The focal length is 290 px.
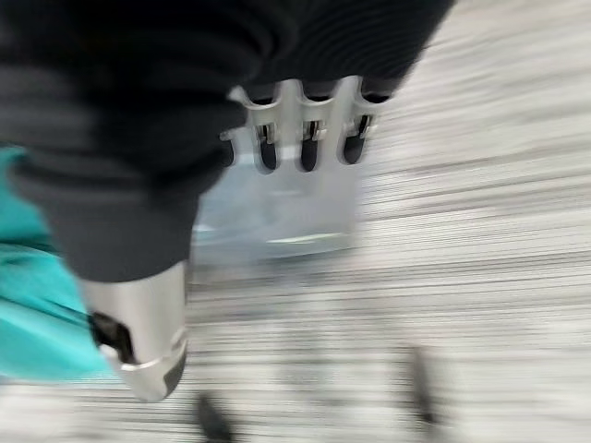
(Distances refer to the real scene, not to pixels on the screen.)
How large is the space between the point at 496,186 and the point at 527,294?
7.17 inches

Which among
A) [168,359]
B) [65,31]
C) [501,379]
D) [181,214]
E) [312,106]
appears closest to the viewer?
[65,31]

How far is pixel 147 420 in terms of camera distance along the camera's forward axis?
1.848ft

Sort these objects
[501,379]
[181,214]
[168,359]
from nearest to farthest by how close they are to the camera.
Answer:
[181,214]
[168,359]
[501,379]

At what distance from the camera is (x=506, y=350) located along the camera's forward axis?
0.446 m

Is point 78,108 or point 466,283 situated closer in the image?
point 78,108

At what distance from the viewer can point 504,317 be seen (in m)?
0.456

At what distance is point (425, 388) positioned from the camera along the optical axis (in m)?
0.460

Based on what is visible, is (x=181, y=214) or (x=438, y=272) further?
(x=438, y=272)

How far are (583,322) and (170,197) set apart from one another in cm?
61.6

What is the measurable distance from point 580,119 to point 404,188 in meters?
0.305

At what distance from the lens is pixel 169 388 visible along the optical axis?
0.104 meters

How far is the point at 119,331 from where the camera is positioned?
0.082 meters

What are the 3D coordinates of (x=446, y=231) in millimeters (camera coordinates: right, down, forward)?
(285, -5, 504)

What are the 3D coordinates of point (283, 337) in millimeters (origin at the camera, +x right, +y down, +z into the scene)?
(3, 189, 532)

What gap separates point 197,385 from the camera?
554 millimetres

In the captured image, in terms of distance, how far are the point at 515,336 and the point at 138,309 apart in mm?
561

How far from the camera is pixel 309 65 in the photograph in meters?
0.067

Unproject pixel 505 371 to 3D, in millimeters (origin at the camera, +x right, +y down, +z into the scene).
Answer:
(340, 209, 440)

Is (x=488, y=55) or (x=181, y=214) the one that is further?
(x=488, y=55)

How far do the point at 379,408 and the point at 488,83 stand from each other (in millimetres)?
609

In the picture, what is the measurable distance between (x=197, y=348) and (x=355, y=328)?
0.309 meters

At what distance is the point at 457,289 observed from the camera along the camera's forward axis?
481 millimetres
